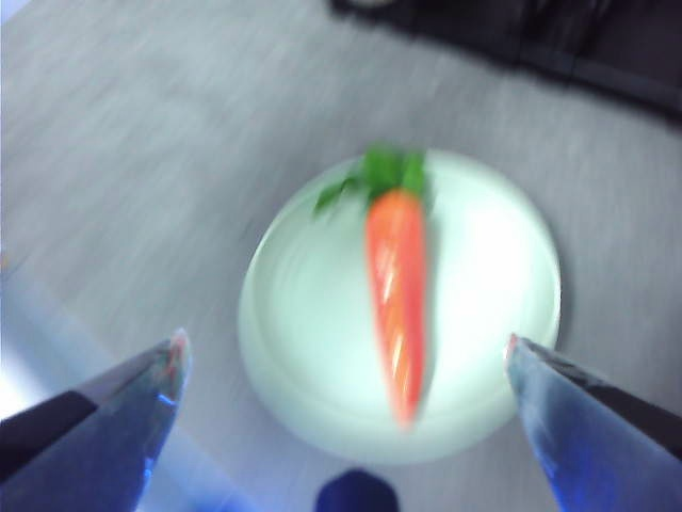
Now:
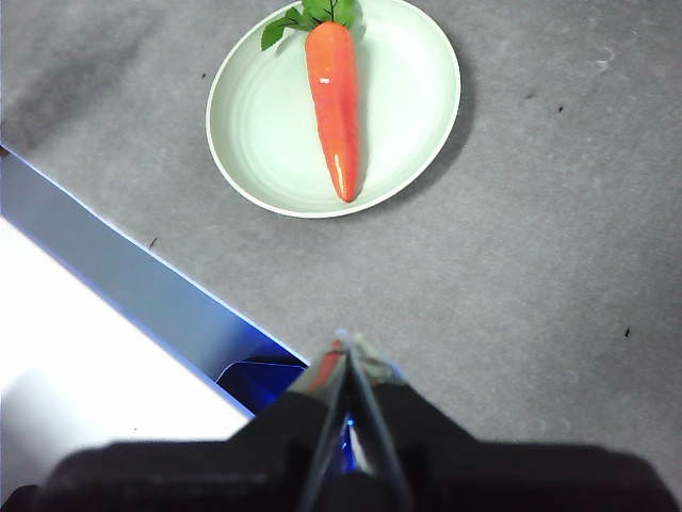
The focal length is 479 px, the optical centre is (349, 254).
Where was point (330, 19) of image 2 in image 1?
[398, 186]
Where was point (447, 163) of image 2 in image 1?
hidden
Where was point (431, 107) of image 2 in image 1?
[519, 303]
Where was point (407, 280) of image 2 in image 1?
out of view
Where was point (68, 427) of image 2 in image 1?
out of view
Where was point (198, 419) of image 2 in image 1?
out of view
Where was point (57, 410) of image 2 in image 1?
out of view
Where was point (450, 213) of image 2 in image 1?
hidden
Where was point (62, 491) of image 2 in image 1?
on the gripper
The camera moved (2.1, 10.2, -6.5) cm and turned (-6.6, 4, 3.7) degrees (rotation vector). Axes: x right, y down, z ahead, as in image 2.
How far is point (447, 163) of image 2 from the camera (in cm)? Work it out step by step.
Same point in image 1: hidden, so can't triangulate
Depth ≈ 36.0 cm
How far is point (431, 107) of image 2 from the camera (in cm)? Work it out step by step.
Same point in image 1: (519, 303)
Lens distortion: small
Without the rotation = (519, 303) rotated by (6.6, -4, -3.7) degrees = (483, 237)
Disparity in y = 237 - 107 = 130 px
Pixels from centre = 237 - 254 = -17 px
Depth = (focal length · move down - pixels from centre · move ahead) / disparity = (479 · 10.2 - (-17) · (-6.5)) / 130 = (4885.8 - 110.5) / 130 = 4775.3 / 130 = 36.7 cm
